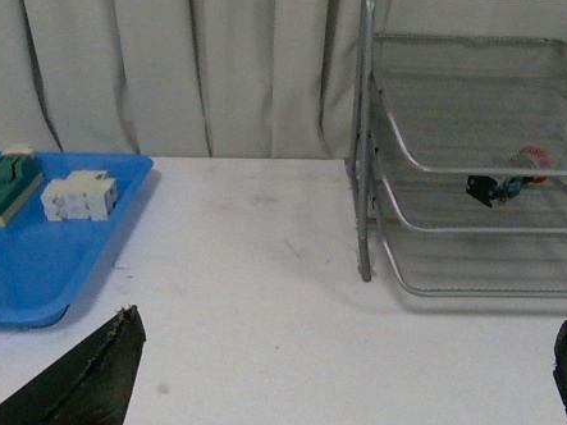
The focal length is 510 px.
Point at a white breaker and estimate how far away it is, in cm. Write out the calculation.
Position in the image: (85, 195)
Endpoints: (41, 195), (117, 195)
Span in pixels = 117 − 41 = 76 px
Physical span ≈ 8.5 cm
Distance = focal length × physical span / span in pixels = 510 × 8.5 / 76 = 57.0 cm
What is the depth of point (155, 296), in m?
0.50
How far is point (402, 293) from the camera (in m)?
0.50
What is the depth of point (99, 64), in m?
0.67
